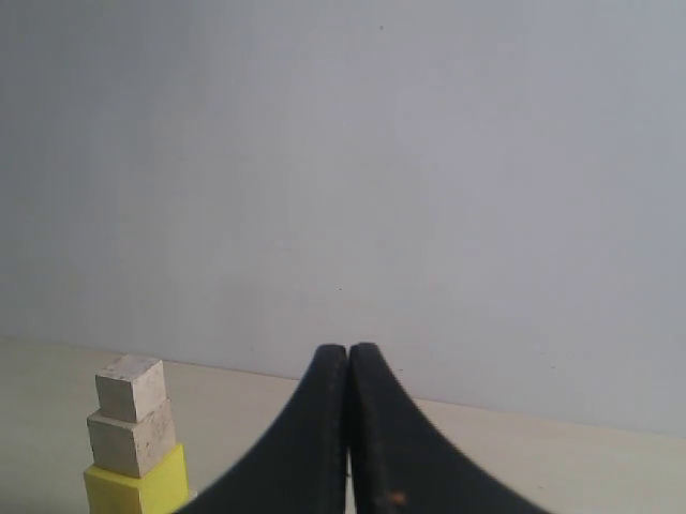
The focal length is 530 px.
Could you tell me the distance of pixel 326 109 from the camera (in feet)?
2.40

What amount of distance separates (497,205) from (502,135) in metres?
0.09

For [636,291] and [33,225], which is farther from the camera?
[33,225]

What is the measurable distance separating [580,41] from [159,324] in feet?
2.54

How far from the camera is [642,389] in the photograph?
712mm

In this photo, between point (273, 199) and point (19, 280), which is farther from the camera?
point (19, 280)

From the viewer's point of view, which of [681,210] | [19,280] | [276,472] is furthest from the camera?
[19,280]

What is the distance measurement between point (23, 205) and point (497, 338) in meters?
0.82

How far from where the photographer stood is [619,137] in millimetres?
637

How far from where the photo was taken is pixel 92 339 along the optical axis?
98.9 cm

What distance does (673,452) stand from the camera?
69.1 cm

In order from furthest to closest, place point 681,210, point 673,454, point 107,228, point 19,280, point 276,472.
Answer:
point 19,280, point 107,228, point 673,454, point 681,210, point 276,472

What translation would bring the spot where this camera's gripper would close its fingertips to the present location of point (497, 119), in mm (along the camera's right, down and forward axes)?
(196, -183, 551)

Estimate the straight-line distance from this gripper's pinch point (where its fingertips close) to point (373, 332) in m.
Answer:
0.70

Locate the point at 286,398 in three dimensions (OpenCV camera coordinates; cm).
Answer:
(-8.6, 25.3, 82.9)

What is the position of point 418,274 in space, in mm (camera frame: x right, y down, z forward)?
(110, 54, 760)

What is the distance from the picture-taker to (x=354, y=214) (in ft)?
2.50

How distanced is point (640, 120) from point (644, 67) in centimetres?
5.9

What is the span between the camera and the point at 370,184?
0.74 m

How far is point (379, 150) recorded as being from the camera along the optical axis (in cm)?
72.6

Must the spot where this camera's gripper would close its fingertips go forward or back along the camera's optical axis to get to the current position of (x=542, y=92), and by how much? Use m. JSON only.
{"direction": "forward", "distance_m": 0.527}

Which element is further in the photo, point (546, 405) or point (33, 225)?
point (33, 225)

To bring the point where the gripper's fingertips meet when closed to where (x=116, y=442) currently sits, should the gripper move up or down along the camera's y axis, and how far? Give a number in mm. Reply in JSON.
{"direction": "down", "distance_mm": 143}

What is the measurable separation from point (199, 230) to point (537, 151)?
515 mm

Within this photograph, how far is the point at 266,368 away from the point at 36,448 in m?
0.34

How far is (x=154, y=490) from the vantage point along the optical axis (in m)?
0.47

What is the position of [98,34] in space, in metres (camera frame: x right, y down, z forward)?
(-0.363, -0.302, 0.795)
